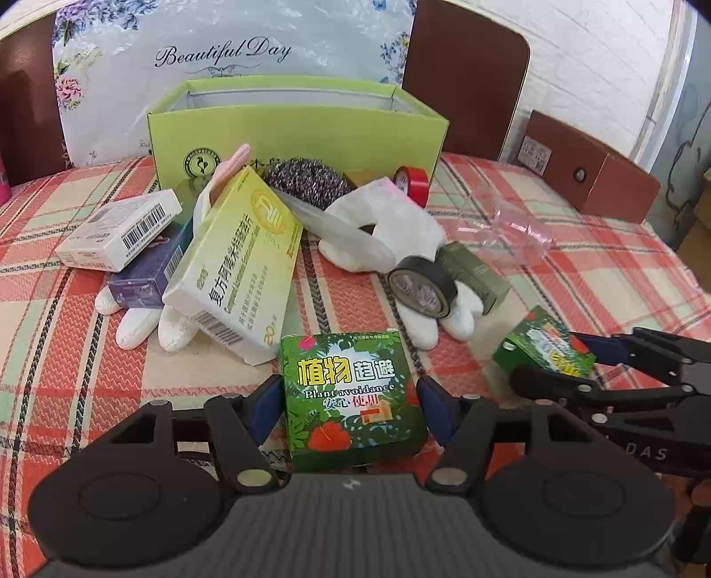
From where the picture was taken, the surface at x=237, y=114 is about 9.2 inches away.
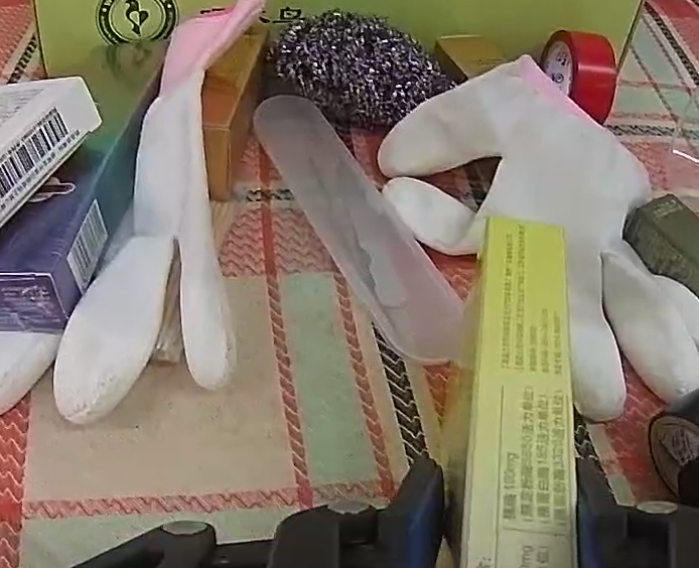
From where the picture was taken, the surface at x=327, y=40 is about 11.4 inches away.
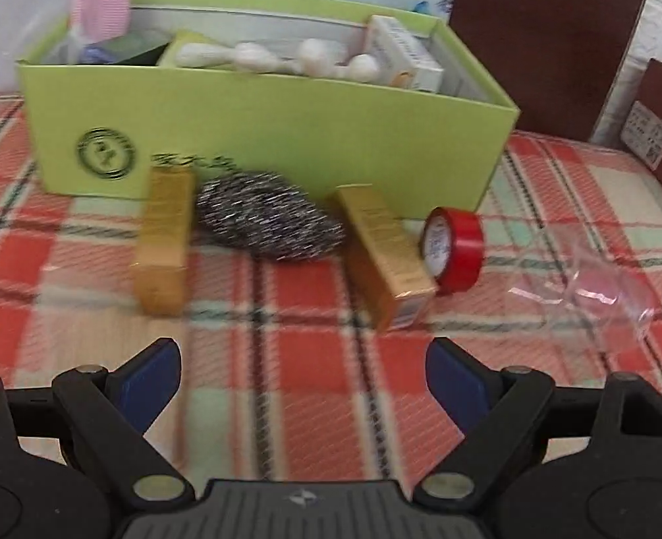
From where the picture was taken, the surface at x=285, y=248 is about 9.6 inches away.
